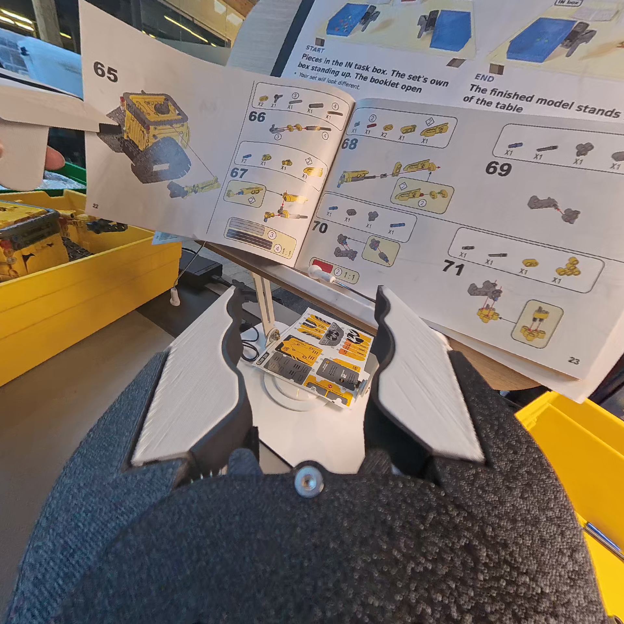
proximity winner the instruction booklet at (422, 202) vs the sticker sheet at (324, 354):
instruction booklet
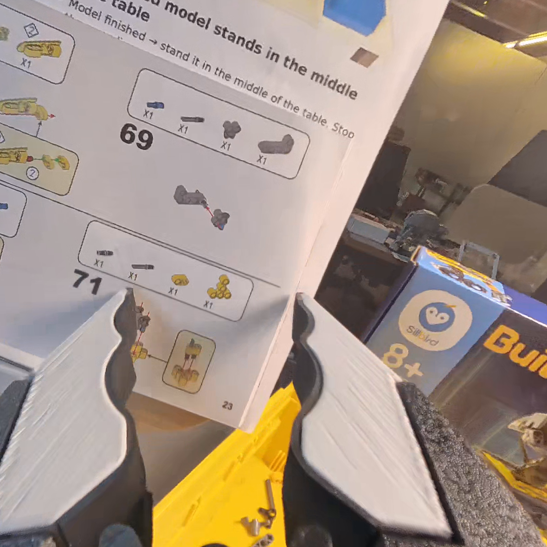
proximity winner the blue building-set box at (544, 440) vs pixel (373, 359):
pixel (373, 359)
